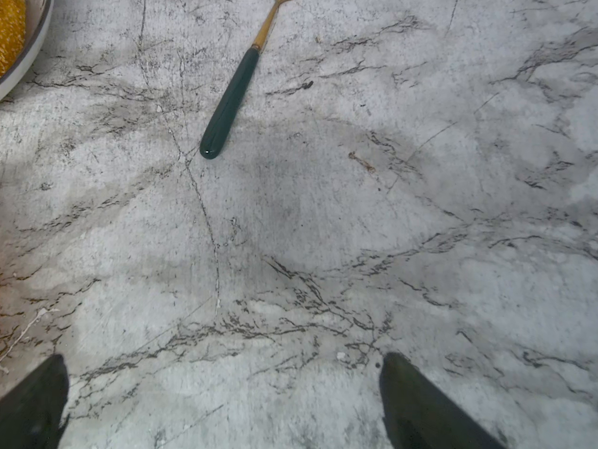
front-most of the spot at (74, 373), the spot at (560, 50):
The spot at (74, 373)
lens-to-spot at (324, 18) distance:
25 centimeters
distance the spot at (560, 50) to the spot at (490, 345):
20 centimeters
the spot at (233, 131) depth (from camera):
22 centimeters
depth reading for the spot at (203, 231):
20 centimeters
nearer item, the spot at (83, 402) vs the spot at (490, 345):
The spot at (83, 402)
